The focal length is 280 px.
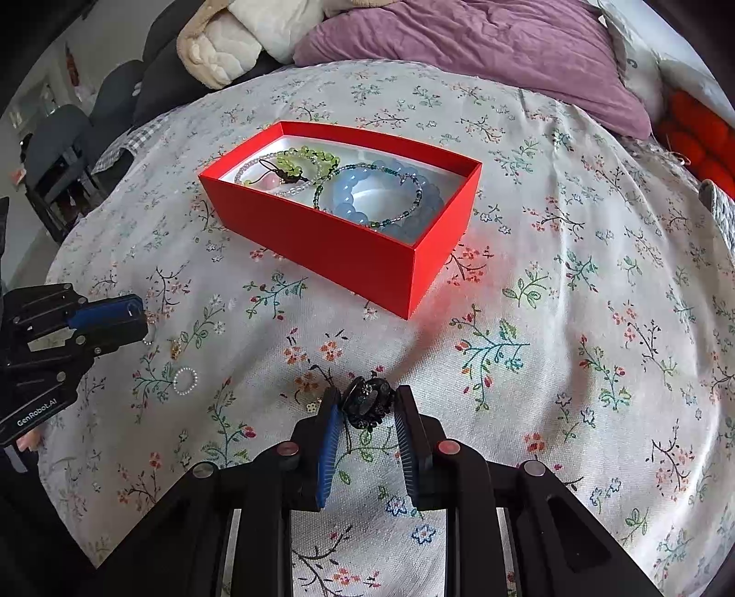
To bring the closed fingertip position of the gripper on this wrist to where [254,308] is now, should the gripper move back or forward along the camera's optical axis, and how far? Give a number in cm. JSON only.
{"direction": "forward", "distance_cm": 3.2}

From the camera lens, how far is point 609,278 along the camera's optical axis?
6.05 inches

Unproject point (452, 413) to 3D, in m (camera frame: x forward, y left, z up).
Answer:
(0.125, -0.040, -0.042)

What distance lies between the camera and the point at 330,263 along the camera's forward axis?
0.153 m

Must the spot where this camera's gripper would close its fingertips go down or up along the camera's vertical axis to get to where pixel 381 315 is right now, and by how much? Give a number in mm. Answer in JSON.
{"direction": "up", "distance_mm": 41}

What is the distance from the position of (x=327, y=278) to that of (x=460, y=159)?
0.111 meters

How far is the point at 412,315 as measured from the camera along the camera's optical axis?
0.507ft

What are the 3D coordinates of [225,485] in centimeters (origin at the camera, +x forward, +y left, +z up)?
(6.2, 4.0, -4.5)

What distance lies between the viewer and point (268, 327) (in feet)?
0.504

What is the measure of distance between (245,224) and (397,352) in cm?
13.8

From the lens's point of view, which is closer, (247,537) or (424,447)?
(247,537)

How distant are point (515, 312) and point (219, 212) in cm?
22.2

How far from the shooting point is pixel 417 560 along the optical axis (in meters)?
0.089

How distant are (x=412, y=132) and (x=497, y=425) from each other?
0.928 feet

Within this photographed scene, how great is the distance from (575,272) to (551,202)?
75 mm

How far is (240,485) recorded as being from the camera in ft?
0.207

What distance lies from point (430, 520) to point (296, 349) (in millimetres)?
106

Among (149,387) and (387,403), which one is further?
(149,387)

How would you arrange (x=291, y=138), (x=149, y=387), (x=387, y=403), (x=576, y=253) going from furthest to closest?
(x=291, y=138), (x=576, y=253), (x=149, y=387), (x=387, y=403)

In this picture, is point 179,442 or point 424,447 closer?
point 424,447

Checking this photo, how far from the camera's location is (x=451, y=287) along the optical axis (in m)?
0.163

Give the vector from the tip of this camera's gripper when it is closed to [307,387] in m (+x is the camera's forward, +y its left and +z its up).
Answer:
(0.009, 0.032, 0.004)

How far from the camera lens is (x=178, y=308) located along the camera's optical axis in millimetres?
170

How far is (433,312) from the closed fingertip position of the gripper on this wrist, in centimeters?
6.0

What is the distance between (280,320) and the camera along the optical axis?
6.10 inches

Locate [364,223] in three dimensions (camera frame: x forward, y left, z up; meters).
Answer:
(0.142, 0.002, 0.052)

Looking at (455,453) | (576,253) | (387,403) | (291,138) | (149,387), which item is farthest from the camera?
(291,138)
